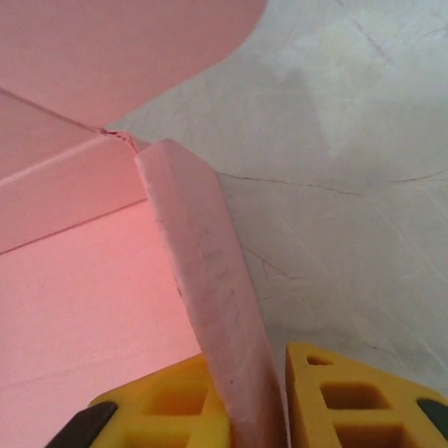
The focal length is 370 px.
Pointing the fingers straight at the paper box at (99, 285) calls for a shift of 51 mm to the left and 6 mm up.
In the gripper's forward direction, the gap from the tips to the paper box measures 25 mm.
